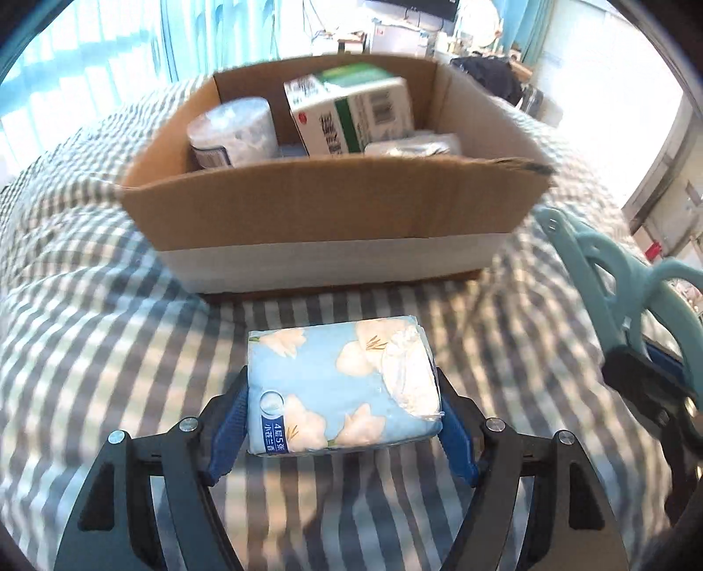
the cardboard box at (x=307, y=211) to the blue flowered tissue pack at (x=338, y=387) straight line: 0.070 m
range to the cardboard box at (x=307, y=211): 0.106 m
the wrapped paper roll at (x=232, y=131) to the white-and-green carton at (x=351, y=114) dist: 0.077 m
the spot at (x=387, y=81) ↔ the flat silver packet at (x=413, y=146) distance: 0.052 m
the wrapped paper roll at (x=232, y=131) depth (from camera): 0.135 m
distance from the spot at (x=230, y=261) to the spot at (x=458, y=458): 0.133 m
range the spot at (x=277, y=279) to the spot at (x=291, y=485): 0.112 m
